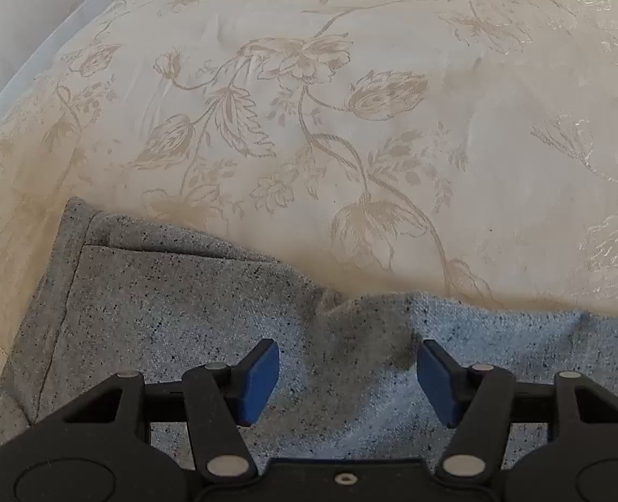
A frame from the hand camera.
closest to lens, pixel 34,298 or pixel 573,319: Pixel 573,319.
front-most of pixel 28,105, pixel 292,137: Pixel 292,137.
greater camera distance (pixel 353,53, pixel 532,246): Pixel 353,53.
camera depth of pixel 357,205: 268 mm.
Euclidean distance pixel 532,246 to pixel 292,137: 196 mm.
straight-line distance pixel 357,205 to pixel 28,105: 485 mm.
